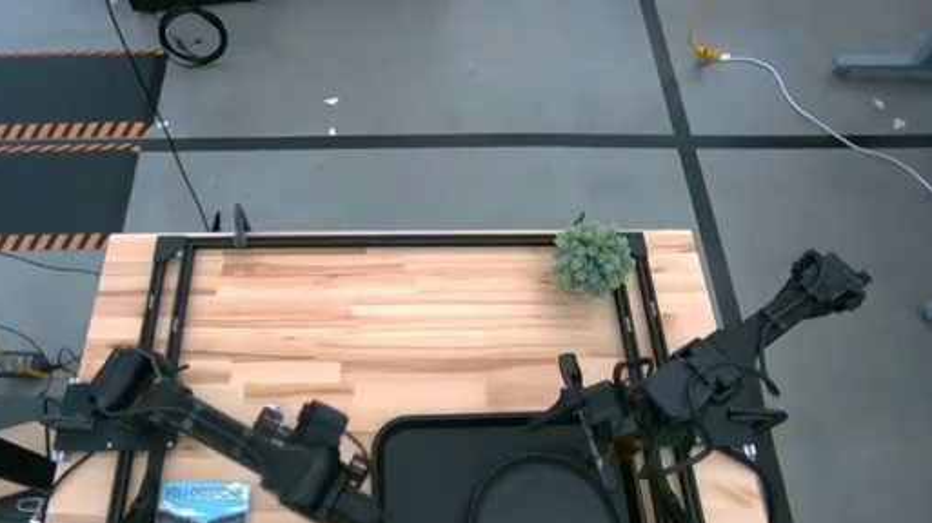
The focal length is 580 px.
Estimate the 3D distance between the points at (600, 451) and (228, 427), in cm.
45.3
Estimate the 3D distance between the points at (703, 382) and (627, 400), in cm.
10.1
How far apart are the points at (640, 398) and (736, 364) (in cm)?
12.2
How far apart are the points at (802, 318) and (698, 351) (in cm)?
13.8
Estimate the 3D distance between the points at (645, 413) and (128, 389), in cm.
62.0
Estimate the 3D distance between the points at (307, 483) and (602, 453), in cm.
36.4
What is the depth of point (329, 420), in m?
0.812
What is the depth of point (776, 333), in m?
0.716
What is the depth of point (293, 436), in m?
0.847
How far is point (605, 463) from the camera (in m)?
0.693
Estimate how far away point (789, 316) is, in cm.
72.0
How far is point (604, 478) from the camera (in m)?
0.687
